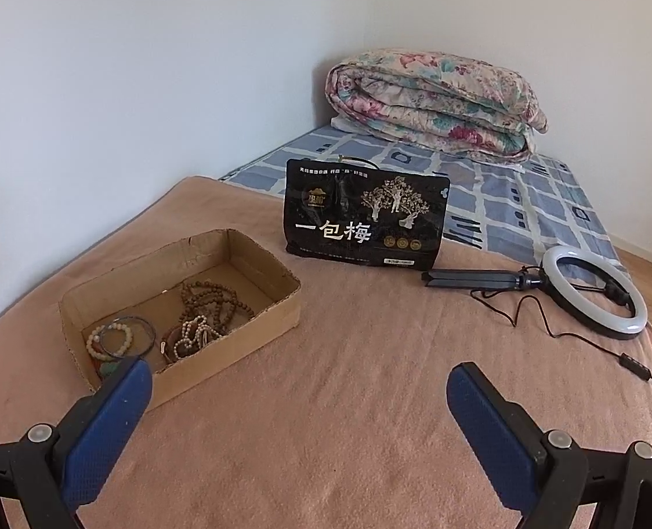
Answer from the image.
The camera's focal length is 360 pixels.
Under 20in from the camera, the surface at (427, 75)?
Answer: no
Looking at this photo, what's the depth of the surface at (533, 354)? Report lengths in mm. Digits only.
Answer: 415
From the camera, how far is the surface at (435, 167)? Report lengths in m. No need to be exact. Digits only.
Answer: 0.98
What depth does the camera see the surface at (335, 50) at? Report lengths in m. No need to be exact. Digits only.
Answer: 1.17
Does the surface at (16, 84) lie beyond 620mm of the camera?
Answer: no
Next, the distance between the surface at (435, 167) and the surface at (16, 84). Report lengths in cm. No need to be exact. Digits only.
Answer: 100
